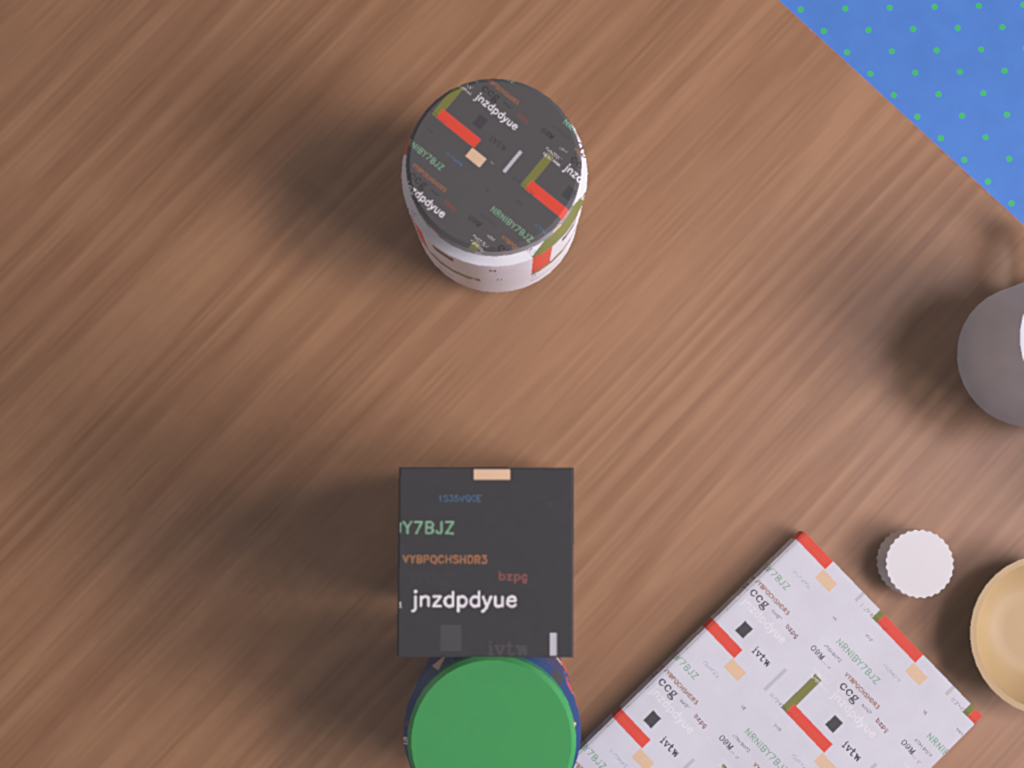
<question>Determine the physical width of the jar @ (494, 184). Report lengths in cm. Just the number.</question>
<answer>8.4</answer>
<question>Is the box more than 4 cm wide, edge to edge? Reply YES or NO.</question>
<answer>YES</answer>
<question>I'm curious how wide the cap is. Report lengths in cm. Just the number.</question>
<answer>3.7</answer>
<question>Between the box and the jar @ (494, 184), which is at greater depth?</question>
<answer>jar</answer>
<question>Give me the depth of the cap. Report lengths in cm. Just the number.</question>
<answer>63.0</answer>
